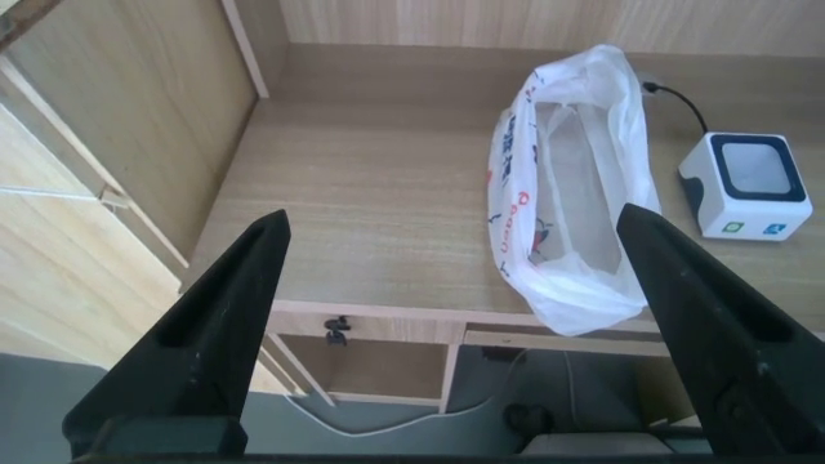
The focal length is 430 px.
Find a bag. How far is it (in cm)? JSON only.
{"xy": [569, 172], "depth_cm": 55.0}
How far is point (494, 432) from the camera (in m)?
1.034
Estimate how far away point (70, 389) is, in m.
1.132
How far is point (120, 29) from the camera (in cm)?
39.0
